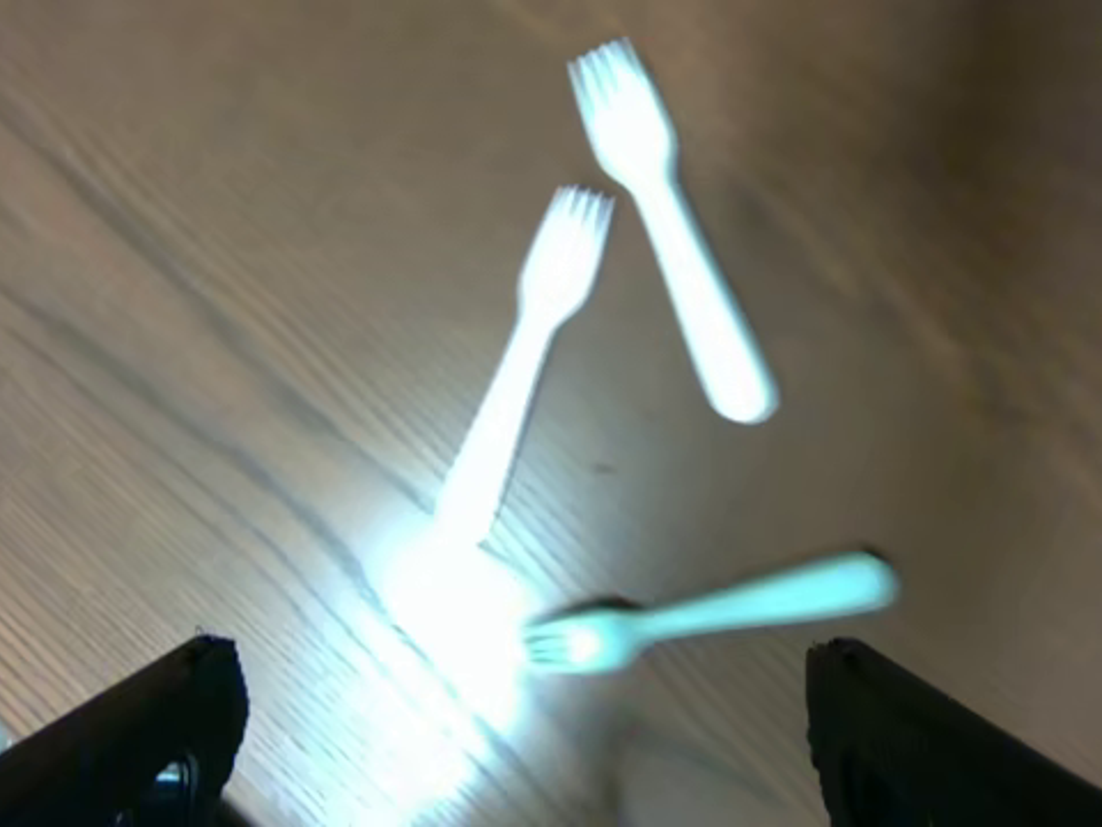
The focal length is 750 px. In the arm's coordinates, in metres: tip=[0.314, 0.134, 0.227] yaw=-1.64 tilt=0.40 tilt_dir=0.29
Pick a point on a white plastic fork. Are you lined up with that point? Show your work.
White plastic fork: pixel (627, 122)
Spot straight below the gripper: (589, 447)
Offset right in the image: about 0.014 m
Offset up in the image: about 0.137 m
Image right, in the arm's axes = (cos(yaw), sin(yaw)) = (cos(-1.64), sin(-1.64)) = (-0.069, -0.998)
Image up, in the arm's axes = (-sin(yaw), cos(yaw)) = (0.998, -0.069)
Move = offset right * image right + offset up * image up = 0.014 * (-0.069, -0.998) + 0.137 * (0.998, -0.069) = (0.136, -0.023) m
Target = tip + move = (0.314, 0.134) + (0.136, -0.023) = (0.450, 0.111) m
Distance to move = sqrt(0.136^2 + (-0.023)^2) = 0.138 m
Lined up (within 0.02 m)? 0.138 >= 0.02, so no
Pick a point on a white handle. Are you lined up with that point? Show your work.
White handle: pixel (728, 364)
Spot straight below the gripper: (589, 447)
Offset right in the image: about 0.058 m
Offset up in the image: about 0.038 m
Image right, in the arm's axes = (cos(yaw), sin(yaw)) = (cos(-1.64), sin(-1.64)) = (-0.069, -0.998)
Image up, in the arm's axes = (-sin(yaw), cos(yaw)) = (0.998, -0.069)
Move = offset right * image right + offset up * image up = 0.058 * (-0.069, -0.998) + 0.038 * (0.998, -0.069) = (0.034, -0.061) m
Target = tip + move = (0.314, 0.134) + (0.034, -0.061) = (0.348, 0.073) m
Distance to move = sqrt(0.034^2 + (-0.061)^2) = 0.070 m
Lined up (within 0.02 m)? 0.070 >= 0.02, so no
